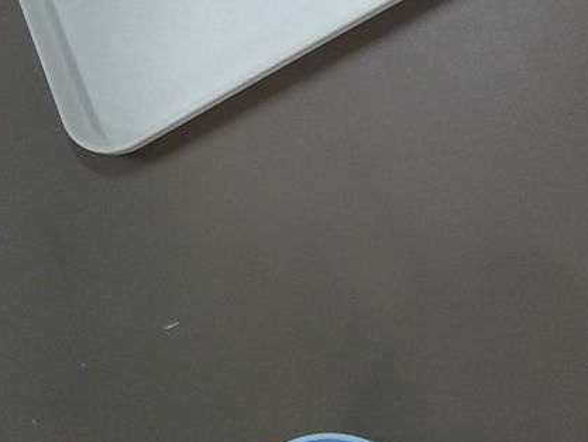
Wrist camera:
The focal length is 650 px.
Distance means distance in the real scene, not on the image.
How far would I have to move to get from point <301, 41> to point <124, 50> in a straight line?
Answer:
106 mm
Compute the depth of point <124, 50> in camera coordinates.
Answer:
378 mm
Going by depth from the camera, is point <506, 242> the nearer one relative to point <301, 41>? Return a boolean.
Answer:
true
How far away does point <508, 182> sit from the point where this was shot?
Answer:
307 mm
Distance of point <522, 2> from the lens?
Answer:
325 mm
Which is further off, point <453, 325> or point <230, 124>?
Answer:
point <230, 124>
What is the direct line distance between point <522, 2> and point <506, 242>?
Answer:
124 mm
